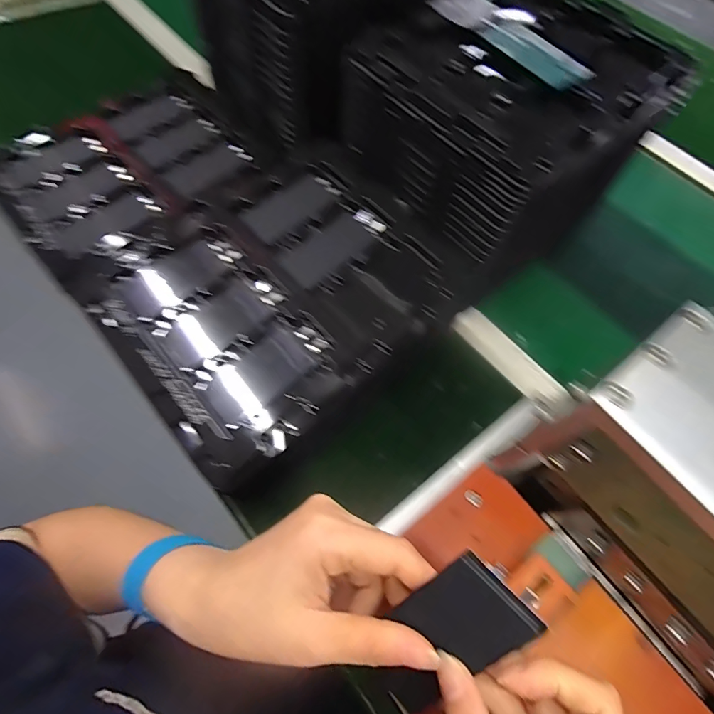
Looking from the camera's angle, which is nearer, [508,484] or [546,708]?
[546,708]

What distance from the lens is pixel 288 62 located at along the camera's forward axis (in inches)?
16.89

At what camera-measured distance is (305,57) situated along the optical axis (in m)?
0.413

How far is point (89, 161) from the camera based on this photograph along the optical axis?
46.5cm

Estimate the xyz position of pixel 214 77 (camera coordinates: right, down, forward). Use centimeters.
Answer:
(-20.8, -40.8, 59.7)

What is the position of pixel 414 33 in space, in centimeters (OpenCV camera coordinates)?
(5.4, -30.2, 38.2)

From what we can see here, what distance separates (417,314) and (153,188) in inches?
13.13

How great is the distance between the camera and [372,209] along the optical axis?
380 millimetres

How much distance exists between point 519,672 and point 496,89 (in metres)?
0.418

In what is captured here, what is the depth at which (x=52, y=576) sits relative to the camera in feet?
0.934

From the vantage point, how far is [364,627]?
187 millimetres

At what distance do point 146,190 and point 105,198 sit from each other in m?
0.042

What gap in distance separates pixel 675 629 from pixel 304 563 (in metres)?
0.212

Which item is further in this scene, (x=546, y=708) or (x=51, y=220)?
(x=51, y=220)

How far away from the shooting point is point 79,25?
0.772 meters

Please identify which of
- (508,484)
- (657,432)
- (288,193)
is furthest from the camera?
(288,193)

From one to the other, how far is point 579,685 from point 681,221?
22.15 inches

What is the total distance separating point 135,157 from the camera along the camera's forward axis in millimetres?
469

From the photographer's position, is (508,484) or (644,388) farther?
(508,484)

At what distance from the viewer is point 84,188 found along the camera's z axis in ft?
1.452

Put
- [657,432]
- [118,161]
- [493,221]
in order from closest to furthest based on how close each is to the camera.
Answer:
1. [657,432]
2. [493,221]
3. [118,161]

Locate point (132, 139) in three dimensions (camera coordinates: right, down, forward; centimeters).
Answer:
(-26.0, -25.2, 47.5)

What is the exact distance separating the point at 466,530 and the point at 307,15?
1.572ft
